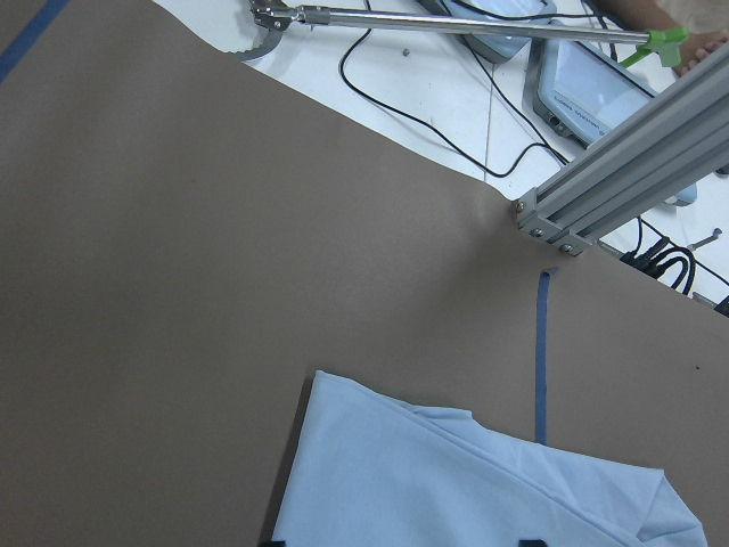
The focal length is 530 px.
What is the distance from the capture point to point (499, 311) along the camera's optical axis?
0.40 m

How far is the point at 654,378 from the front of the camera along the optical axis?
1.486ft

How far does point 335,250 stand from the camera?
0.36 metres

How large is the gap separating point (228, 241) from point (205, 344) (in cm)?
6.8

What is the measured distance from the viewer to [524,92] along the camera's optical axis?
2.476ft

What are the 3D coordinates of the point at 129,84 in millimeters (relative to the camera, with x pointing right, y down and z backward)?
(-151, -123, -338)

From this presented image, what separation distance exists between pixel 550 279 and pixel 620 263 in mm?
103

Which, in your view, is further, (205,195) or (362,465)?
(205,195)

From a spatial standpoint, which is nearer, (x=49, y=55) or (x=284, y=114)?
(x=49, y=55)

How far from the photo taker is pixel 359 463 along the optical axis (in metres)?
0.30

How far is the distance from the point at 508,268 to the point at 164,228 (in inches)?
10.30

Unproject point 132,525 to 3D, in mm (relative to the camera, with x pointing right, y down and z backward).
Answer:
(-106, 114, -241)

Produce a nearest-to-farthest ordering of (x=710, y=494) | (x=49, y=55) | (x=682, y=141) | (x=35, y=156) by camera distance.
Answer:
(x=35, y=156)
(x=49, y=55)
(x=682, y=141)
(x=710, y=494)

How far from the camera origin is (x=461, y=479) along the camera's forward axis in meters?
0.33

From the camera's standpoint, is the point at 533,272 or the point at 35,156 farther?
the point at 533,272

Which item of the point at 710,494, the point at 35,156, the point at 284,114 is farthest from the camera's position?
the point at 710,494

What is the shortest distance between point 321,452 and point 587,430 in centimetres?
21.3

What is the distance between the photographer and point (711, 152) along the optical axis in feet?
1.13

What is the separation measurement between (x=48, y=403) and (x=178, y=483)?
0.07 metres

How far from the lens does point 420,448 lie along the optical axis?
32.3 cm

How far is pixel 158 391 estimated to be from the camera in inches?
10.65

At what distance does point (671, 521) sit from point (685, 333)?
186mm

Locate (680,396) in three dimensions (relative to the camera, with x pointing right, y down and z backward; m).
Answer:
(0.275, 0.104, -0.460)
